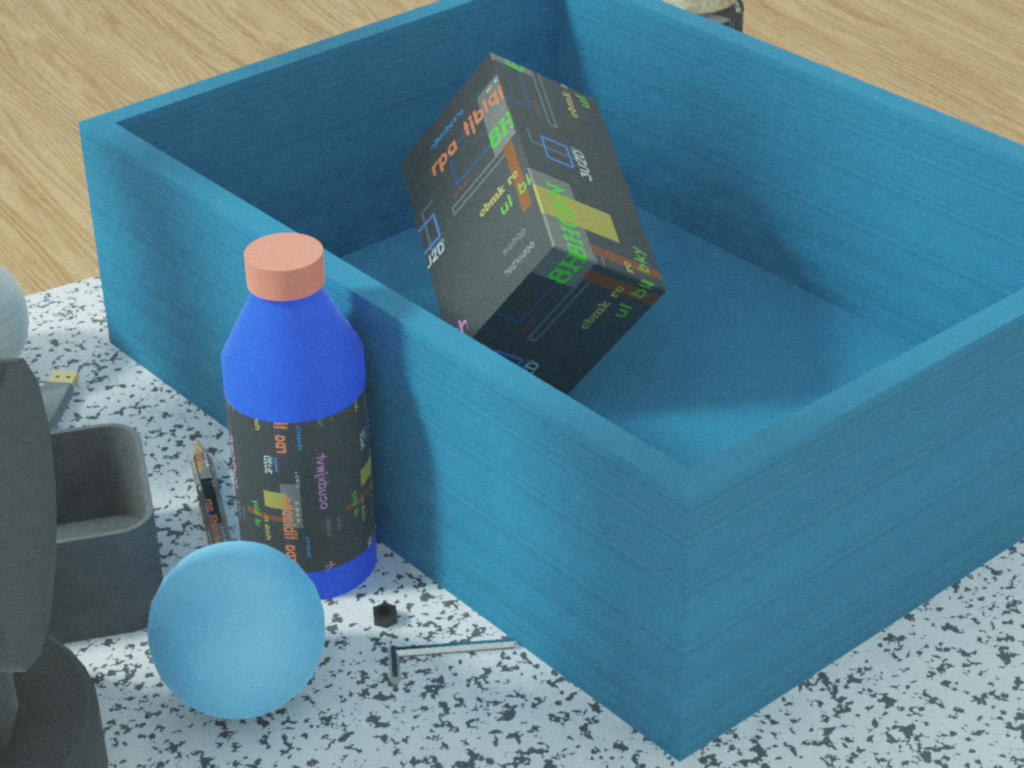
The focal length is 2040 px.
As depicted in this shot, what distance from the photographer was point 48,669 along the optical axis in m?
0.75

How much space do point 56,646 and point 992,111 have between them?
2533 mm

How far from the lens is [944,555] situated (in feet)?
2.71

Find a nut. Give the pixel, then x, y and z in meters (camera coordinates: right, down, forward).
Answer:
[385, 615], at (-0.051, 0.094, 0.829)

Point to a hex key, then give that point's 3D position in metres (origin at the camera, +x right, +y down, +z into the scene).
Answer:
[441, 649], at (-0.028, 0.105, 0.806)

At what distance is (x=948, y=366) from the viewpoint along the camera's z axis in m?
0.77

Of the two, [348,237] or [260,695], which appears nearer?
[260,695]

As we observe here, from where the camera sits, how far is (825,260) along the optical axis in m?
1.02

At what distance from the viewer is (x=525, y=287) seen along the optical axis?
886 mm

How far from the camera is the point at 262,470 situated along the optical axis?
2.642 feet

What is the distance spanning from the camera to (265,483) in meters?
0.81

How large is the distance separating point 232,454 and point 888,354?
34.0cm

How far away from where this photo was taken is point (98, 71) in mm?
3256

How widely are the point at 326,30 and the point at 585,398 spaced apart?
8.261 feet

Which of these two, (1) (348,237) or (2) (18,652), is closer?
(2) (18,652)

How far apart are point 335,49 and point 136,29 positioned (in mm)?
2478

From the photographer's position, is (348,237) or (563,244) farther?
(348,237)

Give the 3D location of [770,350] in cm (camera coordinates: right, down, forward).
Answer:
(12.5, -1.6, 99.0)

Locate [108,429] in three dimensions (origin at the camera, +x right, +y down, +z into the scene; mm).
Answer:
(-170, 19, 860)
